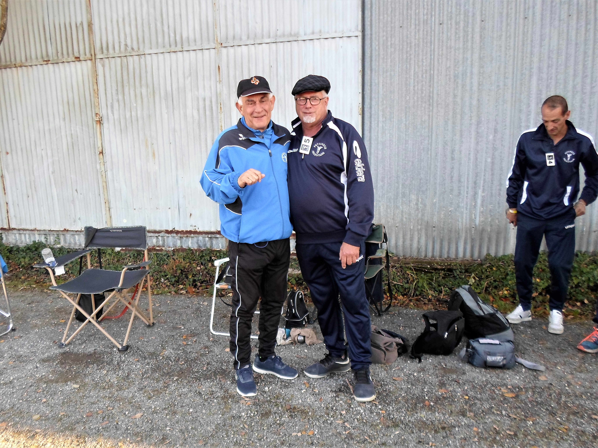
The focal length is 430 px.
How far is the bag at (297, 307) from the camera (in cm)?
344.6
